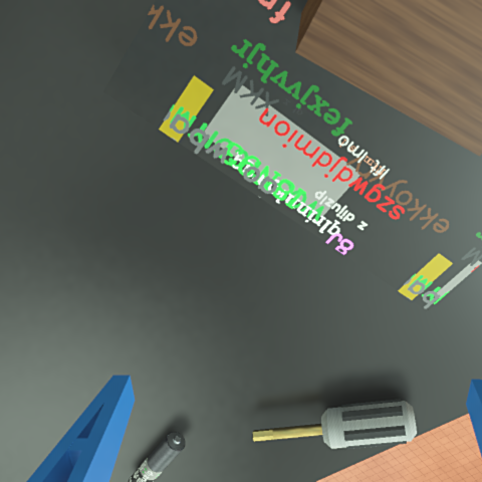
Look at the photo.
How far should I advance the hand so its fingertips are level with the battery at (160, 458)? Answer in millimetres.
About 89 mm

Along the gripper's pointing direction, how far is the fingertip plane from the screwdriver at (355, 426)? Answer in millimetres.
About 81 mm

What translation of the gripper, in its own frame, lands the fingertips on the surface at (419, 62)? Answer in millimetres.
23 mm to the right, 68 mm up, 21 mm forward

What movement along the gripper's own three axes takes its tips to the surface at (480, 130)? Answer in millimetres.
38 mm to the right, 54 mm up, 21 mm forward

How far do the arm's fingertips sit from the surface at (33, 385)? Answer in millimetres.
About 189 mm

